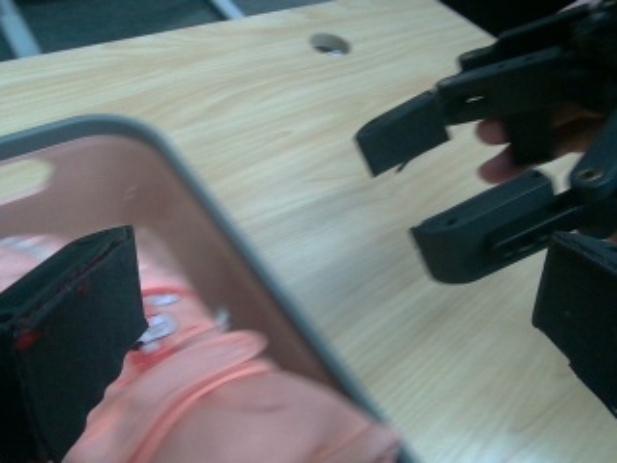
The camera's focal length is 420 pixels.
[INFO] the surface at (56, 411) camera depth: 0.064 meters
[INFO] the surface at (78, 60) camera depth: 0.387 meters
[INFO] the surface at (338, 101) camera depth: 0.427 meters
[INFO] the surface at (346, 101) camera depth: 0.430 meters
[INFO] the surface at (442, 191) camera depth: 0.374 meters
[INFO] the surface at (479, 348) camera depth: 0.286 meters
